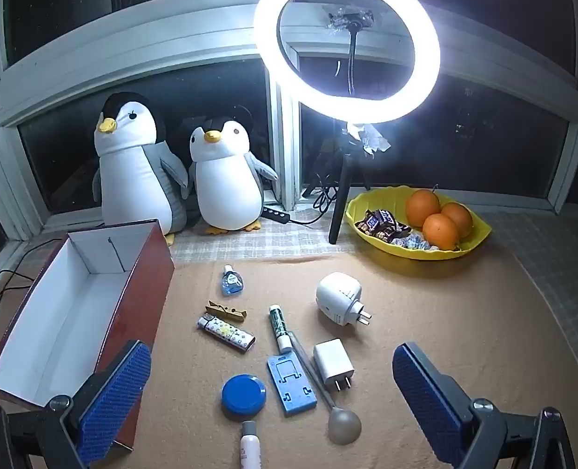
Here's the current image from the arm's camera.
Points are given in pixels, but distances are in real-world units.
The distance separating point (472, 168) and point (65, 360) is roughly 94.1 cm.
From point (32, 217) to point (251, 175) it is 63.4 cm.
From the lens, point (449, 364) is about 31.0 cm away.
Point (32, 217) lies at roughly 55.3 cm from the camera.
